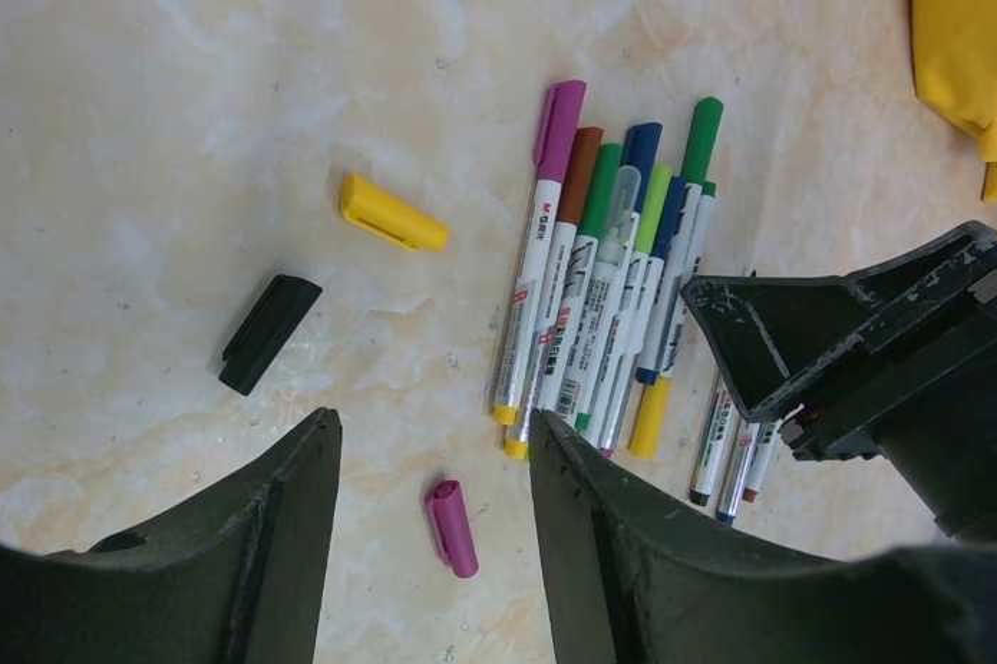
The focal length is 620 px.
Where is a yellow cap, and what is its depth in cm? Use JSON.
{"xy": [375, 211], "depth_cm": 20.5}
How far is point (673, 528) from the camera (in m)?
0.079
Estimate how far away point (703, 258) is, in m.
0.326
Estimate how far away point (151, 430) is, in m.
0.186
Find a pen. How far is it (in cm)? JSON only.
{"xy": [564, 93], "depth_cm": 24.5}
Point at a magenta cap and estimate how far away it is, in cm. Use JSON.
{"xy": [446, 505], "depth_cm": 24.1}
